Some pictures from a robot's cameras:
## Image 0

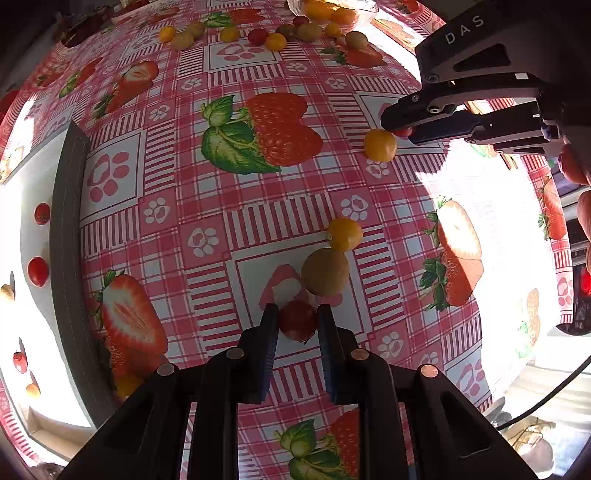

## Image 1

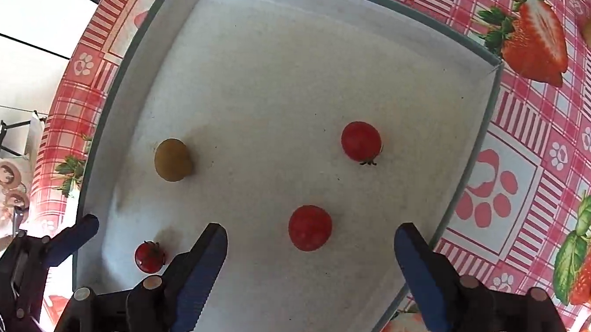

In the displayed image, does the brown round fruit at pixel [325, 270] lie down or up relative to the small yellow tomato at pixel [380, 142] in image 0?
down
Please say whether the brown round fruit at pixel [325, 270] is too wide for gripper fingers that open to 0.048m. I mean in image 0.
nope
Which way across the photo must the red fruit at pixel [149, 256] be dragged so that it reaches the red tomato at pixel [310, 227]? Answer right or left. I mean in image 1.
right
